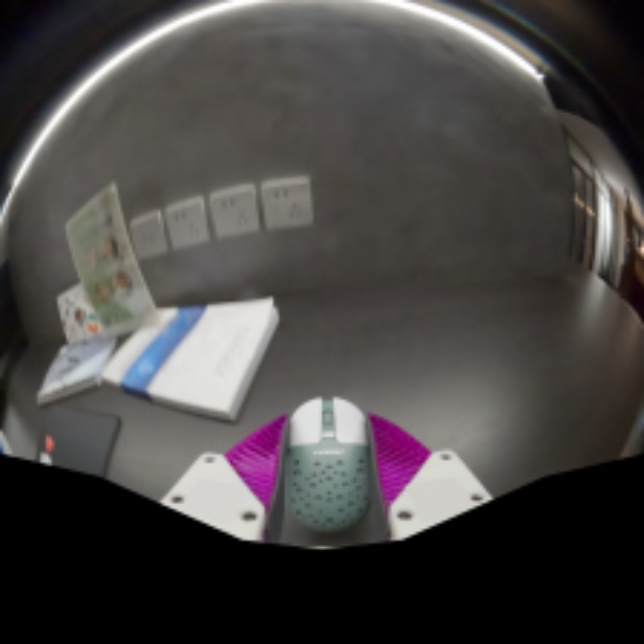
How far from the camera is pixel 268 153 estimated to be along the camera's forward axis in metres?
0.37

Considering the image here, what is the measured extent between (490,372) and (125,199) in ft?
2.44

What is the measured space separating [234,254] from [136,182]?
28.9 centimetres

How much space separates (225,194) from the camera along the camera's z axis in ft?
1.31

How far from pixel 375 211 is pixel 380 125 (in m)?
0.18

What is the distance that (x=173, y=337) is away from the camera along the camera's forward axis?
38.1cm

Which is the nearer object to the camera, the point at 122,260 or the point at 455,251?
the point at 122,260

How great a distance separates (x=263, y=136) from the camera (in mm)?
352

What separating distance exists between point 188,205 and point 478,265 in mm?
663

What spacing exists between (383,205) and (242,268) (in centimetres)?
30.7

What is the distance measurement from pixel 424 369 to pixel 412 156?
396 mm

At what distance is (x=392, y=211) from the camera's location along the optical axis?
1.478 ft

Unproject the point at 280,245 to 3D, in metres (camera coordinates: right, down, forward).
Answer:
(-0.082, -0.146, 0.469)

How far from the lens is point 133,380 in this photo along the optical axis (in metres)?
0.29

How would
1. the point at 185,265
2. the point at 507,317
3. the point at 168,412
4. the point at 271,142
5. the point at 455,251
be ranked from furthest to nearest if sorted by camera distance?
the point at 455,251 → the point at 185,265 → the point at 507,317 → the point at 271,142 → the point at 168,412

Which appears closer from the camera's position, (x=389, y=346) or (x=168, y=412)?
(x=168, y=412)

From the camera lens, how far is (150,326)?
1.385 feet

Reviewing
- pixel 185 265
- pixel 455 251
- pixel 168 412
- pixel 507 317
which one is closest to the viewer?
pixel 168 412

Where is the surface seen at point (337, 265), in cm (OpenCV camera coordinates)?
(3.1, -11.3, 50.4)

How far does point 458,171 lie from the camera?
15.90 inches

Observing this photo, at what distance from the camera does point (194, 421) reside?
0.27 meters

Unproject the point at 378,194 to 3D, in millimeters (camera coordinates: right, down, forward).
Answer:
(107, -244, 431)

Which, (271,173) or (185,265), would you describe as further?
(185,265)
